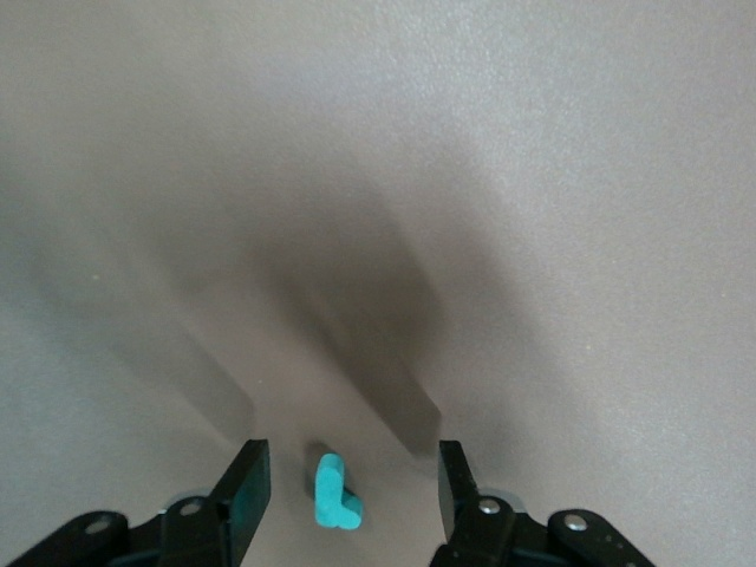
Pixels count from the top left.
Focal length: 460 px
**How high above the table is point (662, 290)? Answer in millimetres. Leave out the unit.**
0

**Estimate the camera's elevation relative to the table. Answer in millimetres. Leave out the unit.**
140

